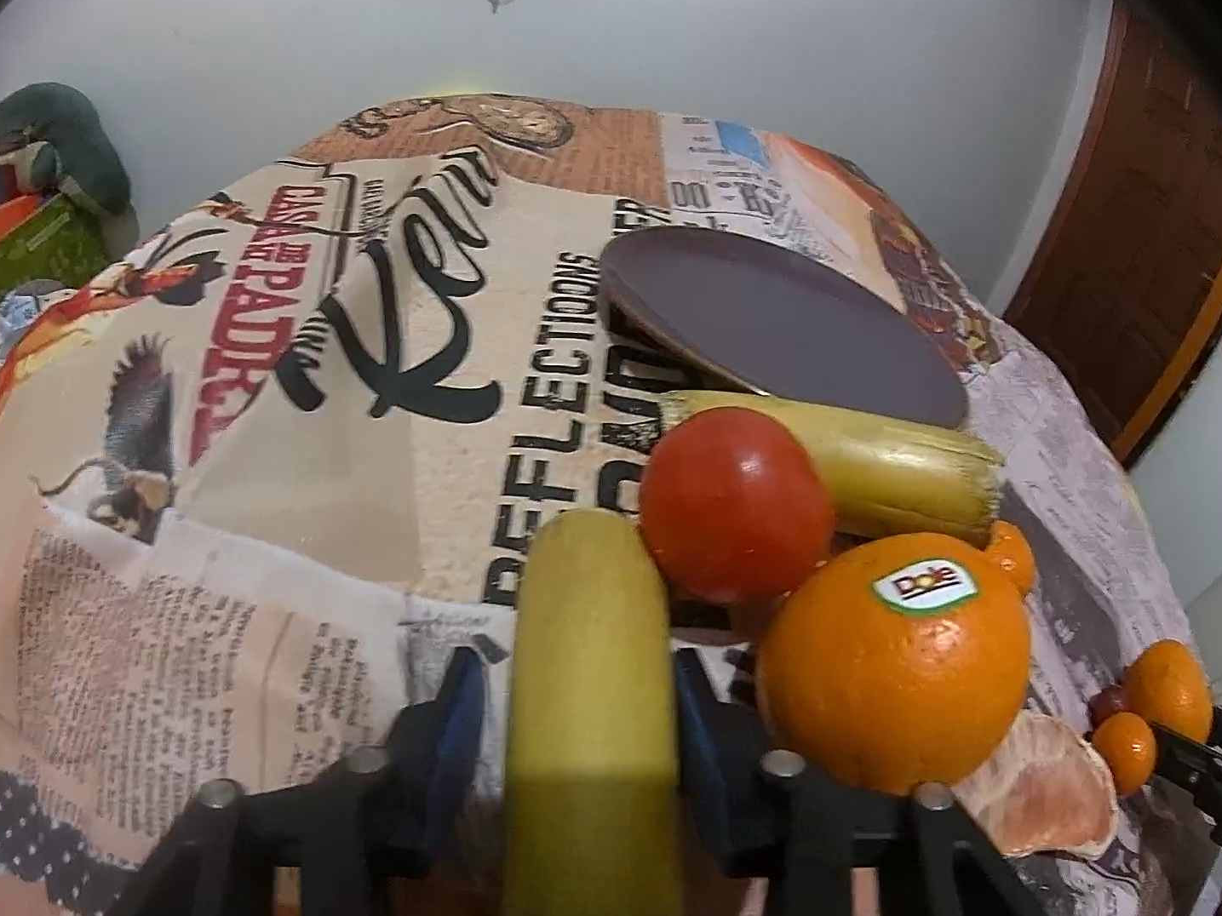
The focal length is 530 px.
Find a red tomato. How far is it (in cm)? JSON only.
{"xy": [736, 509], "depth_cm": 10.8}
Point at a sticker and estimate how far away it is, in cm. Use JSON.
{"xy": [929, 586], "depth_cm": 8.3}
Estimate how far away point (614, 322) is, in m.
0.217
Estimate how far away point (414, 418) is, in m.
0.172
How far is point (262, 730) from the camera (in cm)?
9.4
